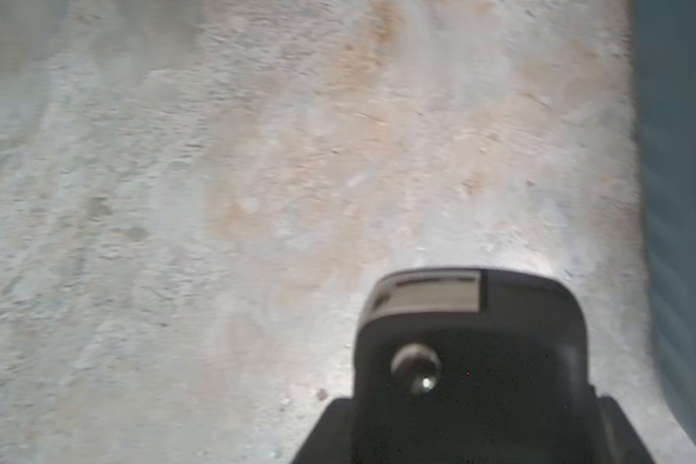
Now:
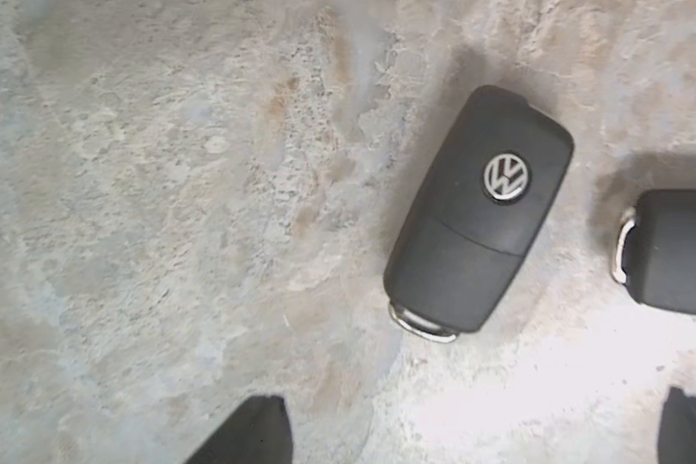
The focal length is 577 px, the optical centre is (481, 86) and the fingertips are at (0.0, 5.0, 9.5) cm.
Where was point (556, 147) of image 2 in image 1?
out of view
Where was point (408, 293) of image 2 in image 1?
out of view
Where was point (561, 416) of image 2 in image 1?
[261, 75]
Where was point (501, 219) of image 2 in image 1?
out of view
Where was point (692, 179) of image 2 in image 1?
out of view
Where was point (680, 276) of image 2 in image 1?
out of view
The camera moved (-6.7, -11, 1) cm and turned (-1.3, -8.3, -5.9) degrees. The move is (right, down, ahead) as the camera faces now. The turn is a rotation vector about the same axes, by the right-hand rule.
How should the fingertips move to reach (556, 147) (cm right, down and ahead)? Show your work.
In image 1: out of view, so can't triangulate
Depth ≈ 14.9 cm
Right of the camera = (x - centre x) × depth / focal length = (556 - 481) × 14.9 / 577 = 1.9 cm
Down from the camera = (y - centre y) × depth / focal length = (147 - 86) × 14.9 / 577 = 1.6 cm
Offset = (right, down, depth) - fingertips = (1.9, 1.6, 14.9) - (0.0, 5.0, 9.5) = (1.9, -3.4, 5.4) cm
Would the fingertips close on that exact spot? no
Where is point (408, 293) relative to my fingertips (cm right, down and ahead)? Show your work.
In image 1: out of view, so can't triangulate
Depth ≈ 15.4 cm
Right of the camera ≈ -1.9 cm
Down from the camera ≈ 5.1 cm
Offset = (right, down, depth) - fingertips = (-1.9, 5.1, 15.4) - (0.0, 5.0, 9.5) = (-1.9, 0.1, 5.9) cm
Would the fingertips close on that exact spot? no
